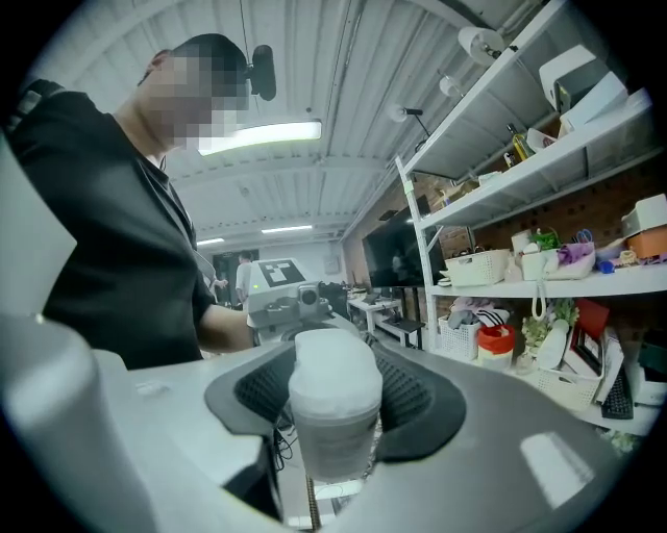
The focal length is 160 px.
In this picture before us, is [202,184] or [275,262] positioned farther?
[202,184]

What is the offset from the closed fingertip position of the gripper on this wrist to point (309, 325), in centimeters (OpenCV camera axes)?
(-2.1, 1.4, 6.3)

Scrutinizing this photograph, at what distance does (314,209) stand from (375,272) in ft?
7.608

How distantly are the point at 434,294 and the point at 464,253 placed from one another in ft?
0.997

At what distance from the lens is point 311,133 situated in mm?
1190

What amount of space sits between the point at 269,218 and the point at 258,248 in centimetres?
145.0

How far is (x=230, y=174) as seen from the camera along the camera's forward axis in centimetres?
173.4

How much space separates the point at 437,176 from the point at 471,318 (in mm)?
1049

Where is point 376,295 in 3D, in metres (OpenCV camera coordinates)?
(0.646, 0.437, 2.280)

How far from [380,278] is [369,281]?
1679 mm

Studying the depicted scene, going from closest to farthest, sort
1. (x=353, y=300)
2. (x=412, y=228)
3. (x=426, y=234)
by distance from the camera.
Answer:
(x=426, y=234) → (x=412, y=228) → (x=353, y=300)

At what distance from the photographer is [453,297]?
4.344 feet

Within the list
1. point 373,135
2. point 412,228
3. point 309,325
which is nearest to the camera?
point 309,325

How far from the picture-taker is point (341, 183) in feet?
8.730

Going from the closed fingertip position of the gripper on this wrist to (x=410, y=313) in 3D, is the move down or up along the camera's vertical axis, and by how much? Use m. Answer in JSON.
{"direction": "down", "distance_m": 0.530}

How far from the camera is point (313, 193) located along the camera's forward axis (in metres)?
2.851

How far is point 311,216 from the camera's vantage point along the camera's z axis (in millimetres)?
3822

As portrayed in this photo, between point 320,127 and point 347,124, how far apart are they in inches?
22.42

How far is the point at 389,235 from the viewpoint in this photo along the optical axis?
1.566 m

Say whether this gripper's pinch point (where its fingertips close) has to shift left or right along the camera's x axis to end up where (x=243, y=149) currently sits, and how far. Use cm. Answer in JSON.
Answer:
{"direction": "left", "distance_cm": 110.7}

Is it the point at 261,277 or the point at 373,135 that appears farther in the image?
the point at 373,135

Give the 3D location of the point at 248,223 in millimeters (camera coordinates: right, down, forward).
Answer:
(-2142, -1079, 3618)

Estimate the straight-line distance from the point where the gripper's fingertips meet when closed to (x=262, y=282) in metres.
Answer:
0.106

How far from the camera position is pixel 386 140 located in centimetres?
169.5

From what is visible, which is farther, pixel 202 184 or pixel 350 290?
pixel 350 290

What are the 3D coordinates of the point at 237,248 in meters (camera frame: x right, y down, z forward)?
(-3.001, -0.552, 4.441)

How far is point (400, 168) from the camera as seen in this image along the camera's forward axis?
98.3 cm
